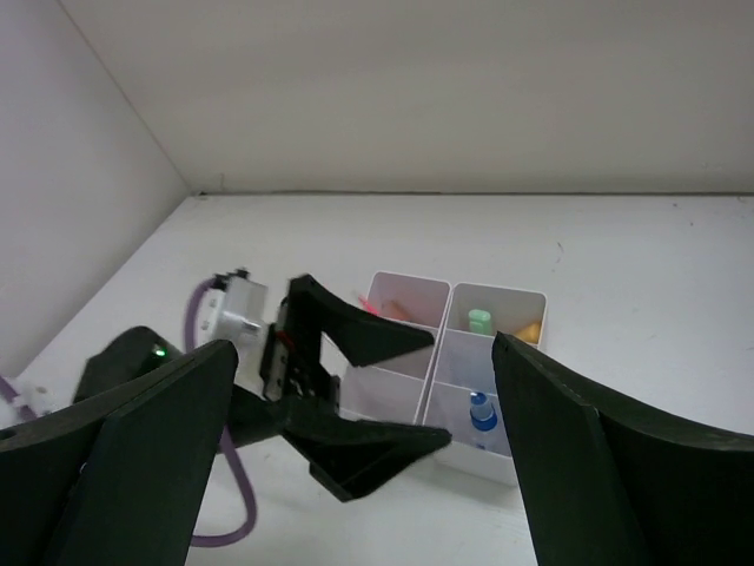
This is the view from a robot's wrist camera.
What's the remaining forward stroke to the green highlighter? 194 millimeters
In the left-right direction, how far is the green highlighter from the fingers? 108 millimeters to the right
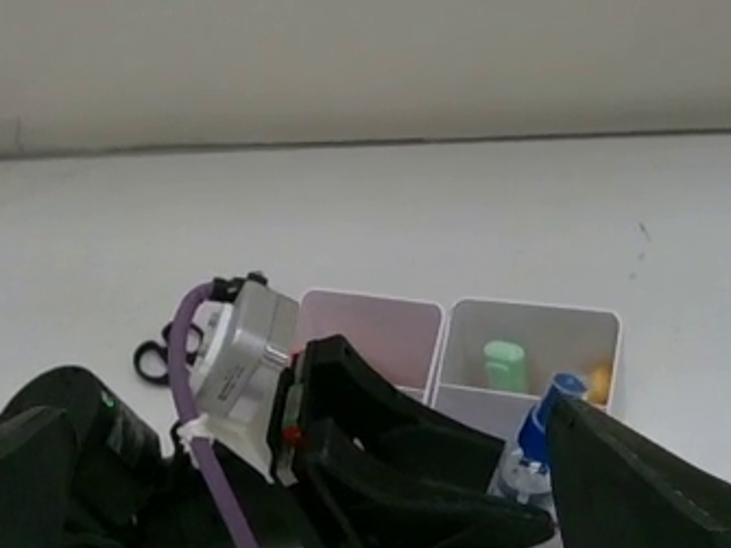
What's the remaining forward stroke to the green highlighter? 203 millimeters
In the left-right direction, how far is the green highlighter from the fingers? 98 millimeters to the right
